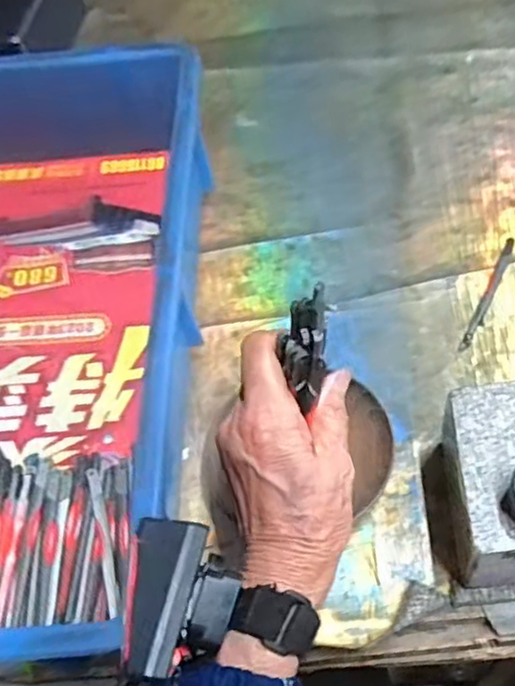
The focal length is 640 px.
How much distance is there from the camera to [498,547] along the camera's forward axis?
284 mm

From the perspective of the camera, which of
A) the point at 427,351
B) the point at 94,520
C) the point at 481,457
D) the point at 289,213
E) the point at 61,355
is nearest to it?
the point at 481,457

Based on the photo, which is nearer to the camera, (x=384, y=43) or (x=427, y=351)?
(x=427, y=351)

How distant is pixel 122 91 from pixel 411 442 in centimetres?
35.1

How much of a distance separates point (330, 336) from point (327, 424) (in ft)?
0.504

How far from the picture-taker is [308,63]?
0.632 meters

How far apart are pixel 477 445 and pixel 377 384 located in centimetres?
11.5

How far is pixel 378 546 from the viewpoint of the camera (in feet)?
1.174

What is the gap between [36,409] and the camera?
18.20 inches

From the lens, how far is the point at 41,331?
0.503m

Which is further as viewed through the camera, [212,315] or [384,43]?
[384,43]

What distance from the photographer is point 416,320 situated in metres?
0.455

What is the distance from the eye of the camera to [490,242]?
480 mm

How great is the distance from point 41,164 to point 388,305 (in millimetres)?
315

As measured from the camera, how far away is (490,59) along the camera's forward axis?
604 millimetres

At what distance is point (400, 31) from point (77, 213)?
326 mm

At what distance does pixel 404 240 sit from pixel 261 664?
0.340 metres

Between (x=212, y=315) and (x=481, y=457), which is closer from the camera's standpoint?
(x=481, y=457)

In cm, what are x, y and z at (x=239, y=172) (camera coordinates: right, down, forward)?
(-0.6, -12.4, 57.5)

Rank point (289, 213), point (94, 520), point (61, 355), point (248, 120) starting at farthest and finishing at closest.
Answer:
point (248, 120)
point (289, 213)
point (61, 355)
point (94, 520)

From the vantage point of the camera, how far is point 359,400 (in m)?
0.409

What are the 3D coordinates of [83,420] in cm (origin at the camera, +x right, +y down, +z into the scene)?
(-10.9, 5.7, 45.0)

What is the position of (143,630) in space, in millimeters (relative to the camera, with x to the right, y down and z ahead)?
(-45, 115, 250)
